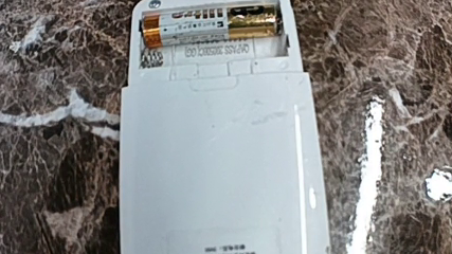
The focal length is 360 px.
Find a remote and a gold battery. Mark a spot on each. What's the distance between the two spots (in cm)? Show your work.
Remote: pixel (219, 215), depth ≈ 9.0 cm
Gold battery: pixel (210, 26), depth ≈ 10.8 cm
Offset in the image plane ≈ 5.5 cm
Depth offset = 10.8 − 9.0 = 1.8 cm
Total distance = √(offset in the image plane² + depth offset²) = √(5.5² + 1.8²) = 5.8 cm
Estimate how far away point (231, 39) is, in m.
0.11
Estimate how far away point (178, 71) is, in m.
0.10
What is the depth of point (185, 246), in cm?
8.8
